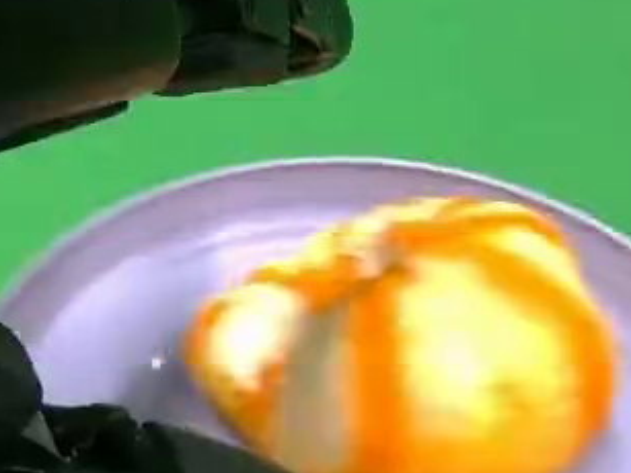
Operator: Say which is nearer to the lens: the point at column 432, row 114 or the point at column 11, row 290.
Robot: point at column 11, row 290
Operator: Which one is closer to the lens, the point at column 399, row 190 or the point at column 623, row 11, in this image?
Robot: point at column 399, row 190
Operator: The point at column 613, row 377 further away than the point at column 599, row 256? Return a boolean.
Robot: false
